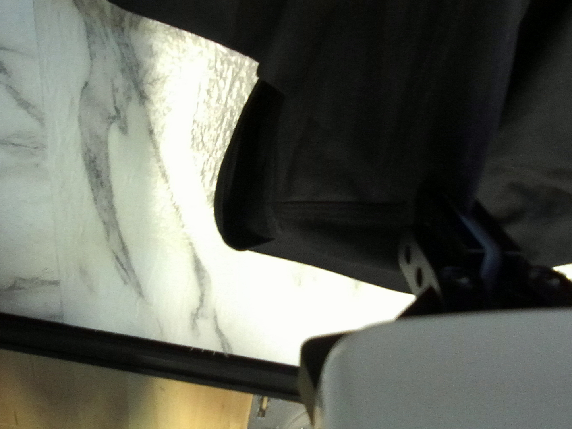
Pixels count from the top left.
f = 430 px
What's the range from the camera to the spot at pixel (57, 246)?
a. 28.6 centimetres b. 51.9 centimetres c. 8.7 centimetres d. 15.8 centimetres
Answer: a. 28.6 centimetres
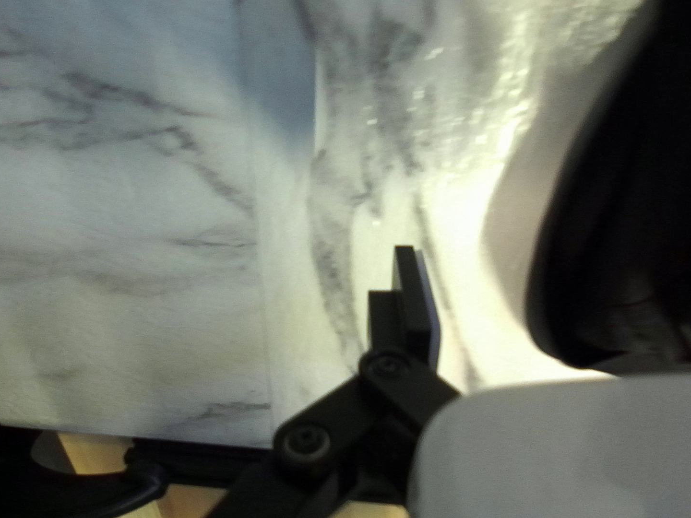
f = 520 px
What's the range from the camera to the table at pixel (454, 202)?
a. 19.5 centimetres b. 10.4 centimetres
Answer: a. 19.5 centimetres
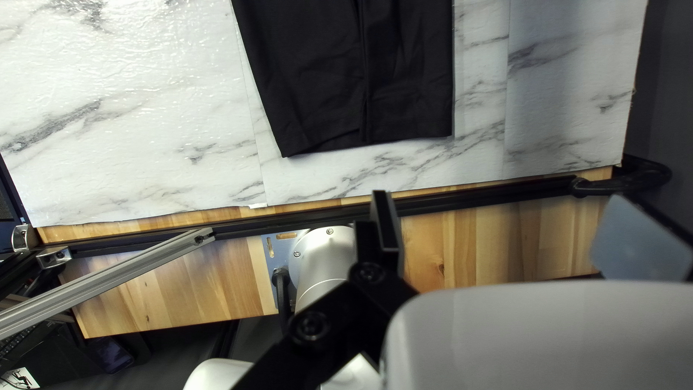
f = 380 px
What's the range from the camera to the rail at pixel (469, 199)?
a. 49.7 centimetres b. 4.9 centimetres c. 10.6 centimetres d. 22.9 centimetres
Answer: a. 49.7 centimetres
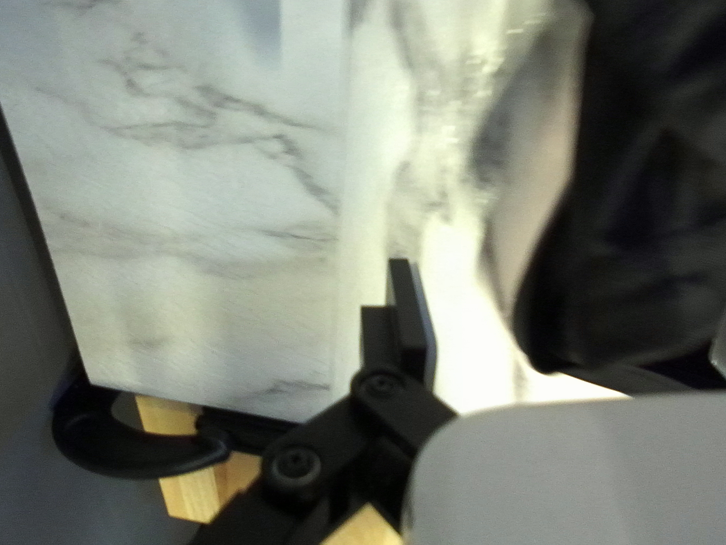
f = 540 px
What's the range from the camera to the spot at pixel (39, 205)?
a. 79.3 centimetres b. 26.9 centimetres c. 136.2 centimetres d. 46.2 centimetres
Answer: b. 26.9 centimetres
